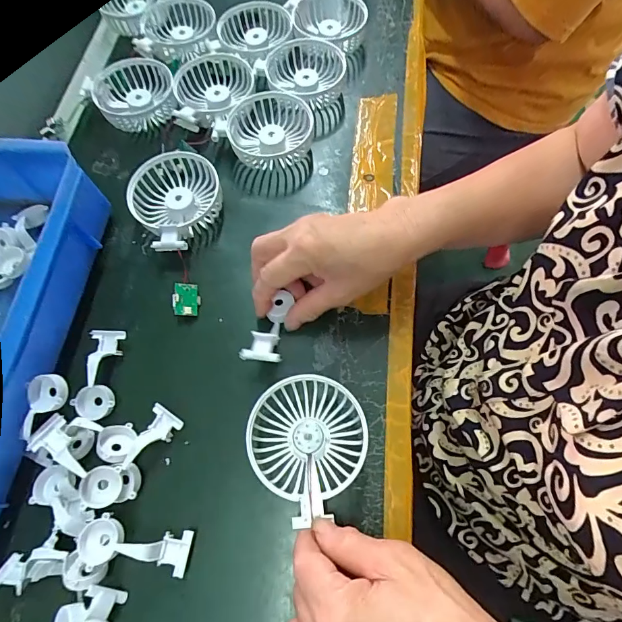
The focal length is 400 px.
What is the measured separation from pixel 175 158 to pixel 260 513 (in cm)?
33.3

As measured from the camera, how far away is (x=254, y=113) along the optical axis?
16.97 inches

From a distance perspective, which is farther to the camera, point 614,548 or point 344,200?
point 344,200

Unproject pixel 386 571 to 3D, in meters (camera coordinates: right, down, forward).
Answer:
(0.042, 0.146, 0.225)

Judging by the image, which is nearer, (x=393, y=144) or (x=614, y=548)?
(x=614, y=548)

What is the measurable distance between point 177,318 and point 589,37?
667 mm

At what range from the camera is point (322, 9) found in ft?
1.550

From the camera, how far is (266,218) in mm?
410

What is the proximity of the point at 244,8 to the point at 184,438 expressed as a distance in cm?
45.3

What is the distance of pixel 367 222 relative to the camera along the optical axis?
317mm

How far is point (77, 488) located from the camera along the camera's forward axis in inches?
11.80

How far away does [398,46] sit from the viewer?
0.487m

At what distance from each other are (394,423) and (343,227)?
162 mm

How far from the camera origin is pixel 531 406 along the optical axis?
0.270m

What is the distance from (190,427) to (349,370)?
0.141m

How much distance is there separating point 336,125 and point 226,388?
0.319 metres

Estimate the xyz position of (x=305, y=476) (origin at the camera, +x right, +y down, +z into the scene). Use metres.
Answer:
(-0.004, 0.127, 0.307)

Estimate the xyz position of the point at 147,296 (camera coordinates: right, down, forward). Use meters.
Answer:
(-0.151, -0.013, 0.371)

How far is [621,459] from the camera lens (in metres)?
0.191

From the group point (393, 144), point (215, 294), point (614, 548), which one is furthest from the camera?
point (393, 144)

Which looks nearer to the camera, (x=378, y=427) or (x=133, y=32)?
(x=378, y=427)

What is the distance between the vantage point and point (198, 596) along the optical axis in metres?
0.290

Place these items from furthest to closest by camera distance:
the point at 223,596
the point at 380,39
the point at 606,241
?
the point at 380,39 → the point at 223,596 → the point at 606,241
